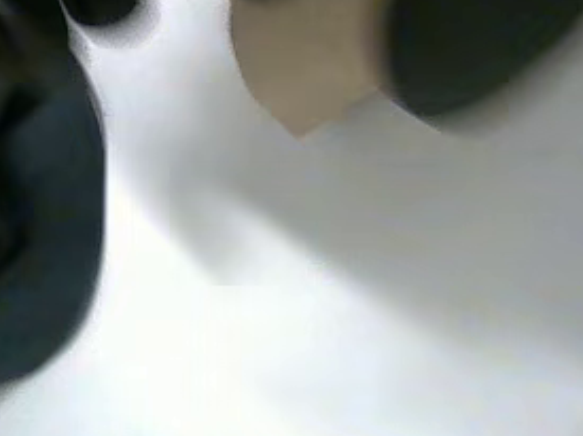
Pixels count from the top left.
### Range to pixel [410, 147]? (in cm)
around 17.9 cm

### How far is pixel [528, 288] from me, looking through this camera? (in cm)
around 15.8 cm

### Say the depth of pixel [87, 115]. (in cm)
around 24.5 cm

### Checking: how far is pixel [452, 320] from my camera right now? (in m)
around 0.164 m

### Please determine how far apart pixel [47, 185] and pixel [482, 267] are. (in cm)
around 12.9 cm

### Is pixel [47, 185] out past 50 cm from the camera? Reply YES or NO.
NO

